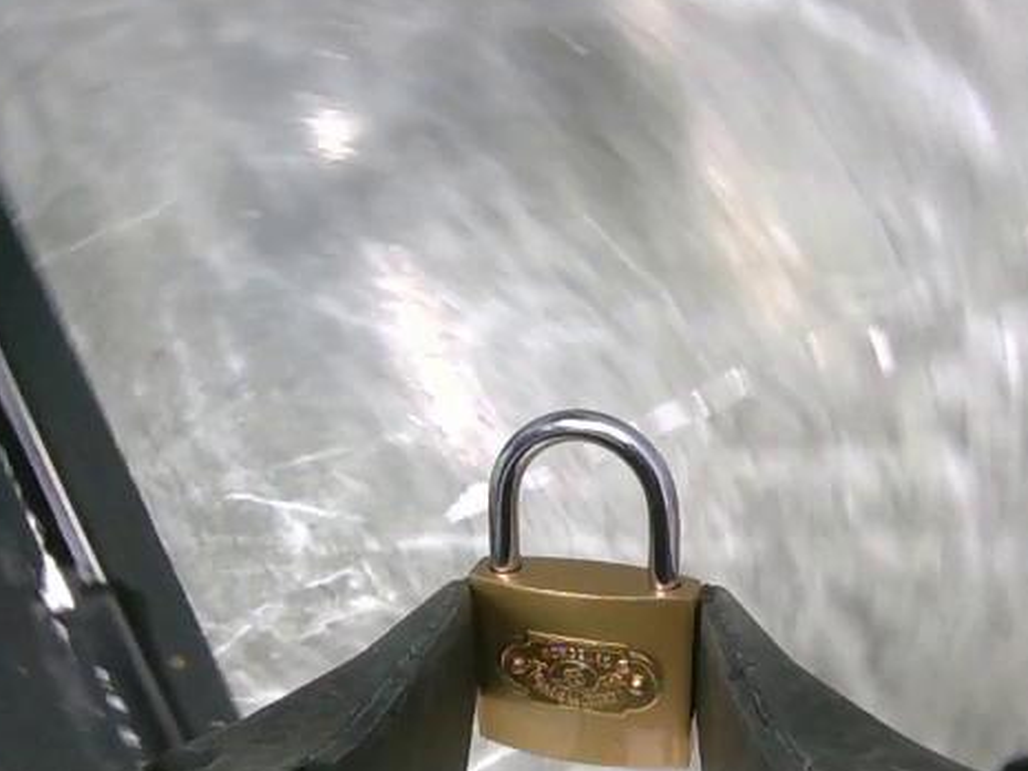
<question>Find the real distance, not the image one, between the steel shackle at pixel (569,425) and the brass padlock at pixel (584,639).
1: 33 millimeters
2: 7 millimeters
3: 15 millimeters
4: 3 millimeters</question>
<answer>1</answer>
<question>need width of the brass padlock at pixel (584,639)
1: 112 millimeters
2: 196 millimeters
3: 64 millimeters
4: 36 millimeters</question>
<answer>4</answer>
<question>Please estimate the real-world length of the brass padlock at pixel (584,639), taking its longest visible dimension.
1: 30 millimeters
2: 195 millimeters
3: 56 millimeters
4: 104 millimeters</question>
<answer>3</answer>
